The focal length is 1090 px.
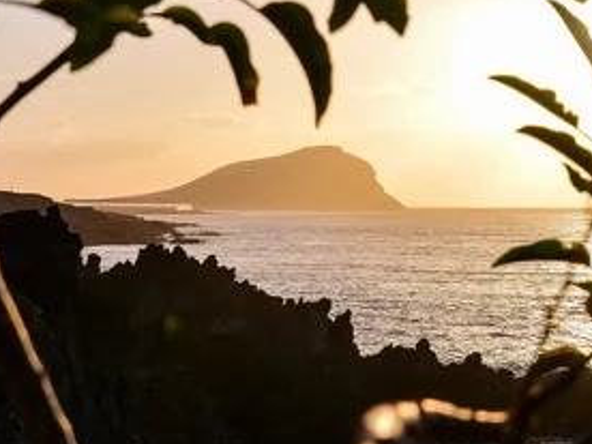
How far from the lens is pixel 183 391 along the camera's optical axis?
2435 centimetres

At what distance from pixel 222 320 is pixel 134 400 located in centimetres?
1111

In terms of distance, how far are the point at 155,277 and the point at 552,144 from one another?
90.1ft

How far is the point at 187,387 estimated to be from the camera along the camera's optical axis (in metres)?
24.5

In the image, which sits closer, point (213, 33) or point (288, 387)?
point (213, 33)

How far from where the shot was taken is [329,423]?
33757mm

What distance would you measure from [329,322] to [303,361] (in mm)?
2555

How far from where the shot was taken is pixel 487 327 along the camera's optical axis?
67452 mm

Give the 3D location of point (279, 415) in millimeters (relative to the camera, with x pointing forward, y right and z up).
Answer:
(32727, -459, -5724)

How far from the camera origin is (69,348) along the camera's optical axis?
18253 millimetres

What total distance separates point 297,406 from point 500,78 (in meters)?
32.3

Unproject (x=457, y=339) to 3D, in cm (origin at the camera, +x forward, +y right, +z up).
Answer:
(6116, 912, -663)

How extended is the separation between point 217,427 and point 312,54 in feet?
78.4

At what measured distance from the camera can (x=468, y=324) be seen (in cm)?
6826

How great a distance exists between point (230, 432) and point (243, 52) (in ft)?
102

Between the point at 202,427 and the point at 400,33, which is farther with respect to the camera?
the point at 202,427

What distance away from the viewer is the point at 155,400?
23.7 metres

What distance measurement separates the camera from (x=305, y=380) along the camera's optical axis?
33963 millimetres

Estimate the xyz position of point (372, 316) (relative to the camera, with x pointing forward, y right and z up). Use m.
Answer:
(71.22, 4.99, -6.14)

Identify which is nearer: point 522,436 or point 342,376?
point 522,436

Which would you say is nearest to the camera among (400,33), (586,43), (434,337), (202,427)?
(400,33)

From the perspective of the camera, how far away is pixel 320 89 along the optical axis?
124cm

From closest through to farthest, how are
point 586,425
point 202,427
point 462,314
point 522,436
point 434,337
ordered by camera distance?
point 522,436 < point 202,427 < point 586,425 < point 434,337 < point 462,314
